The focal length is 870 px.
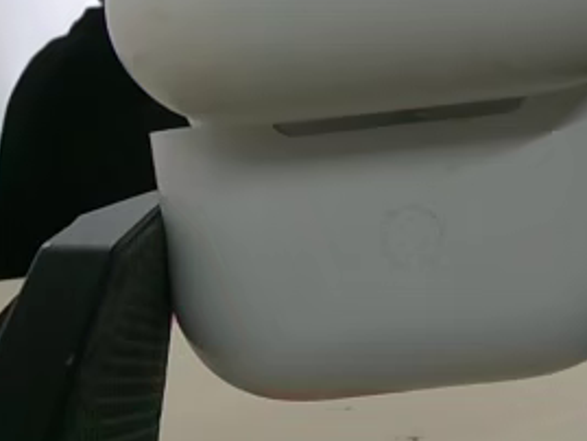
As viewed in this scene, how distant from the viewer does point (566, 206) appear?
0.083 meters

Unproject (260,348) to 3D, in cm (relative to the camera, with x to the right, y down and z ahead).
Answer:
(-0.3, 1.3, 8.9)

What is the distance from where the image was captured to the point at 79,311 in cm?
7.2

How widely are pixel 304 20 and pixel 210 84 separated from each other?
0.011 meters

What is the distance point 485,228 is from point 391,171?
0.035 feet

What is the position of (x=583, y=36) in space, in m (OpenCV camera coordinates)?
(0.026, -0.016, 0.074)

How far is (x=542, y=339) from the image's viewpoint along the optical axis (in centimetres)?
8.5

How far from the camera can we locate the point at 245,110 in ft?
0.265

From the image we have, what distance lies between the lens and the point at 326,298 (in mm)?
87

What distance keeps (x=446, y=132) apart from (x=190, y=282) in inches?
1.20

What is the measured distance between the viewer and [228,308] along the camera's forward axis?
0.089 m

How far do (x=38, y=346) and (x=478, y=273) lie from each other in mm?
42

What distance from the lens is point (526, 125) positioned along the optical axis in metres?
0.083

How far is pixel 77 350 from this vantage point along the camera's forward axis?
6.8 centimetres

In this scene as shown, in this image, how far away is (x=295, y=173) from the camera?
8.6 cm

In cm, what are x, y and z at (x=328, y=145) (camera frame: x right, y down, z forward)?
(0.4, -0.8, 8.5)
